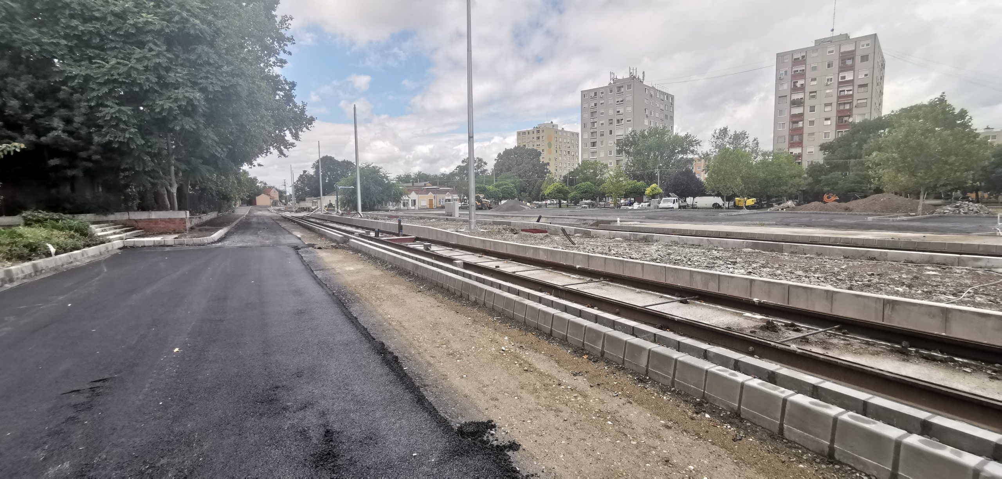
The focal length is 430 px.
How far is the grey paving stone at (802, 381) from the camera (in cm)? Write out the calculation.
Edge pixels: (774, 374), (816, 388)
Real size: about 33.9 cm
Apparent size = sqrt((816 - 774)^2 + (388 - 374)^2) = 44 px
Depth = focal length * real size / apparent size = 430 * 33.9 / 44 = 331.3 cm
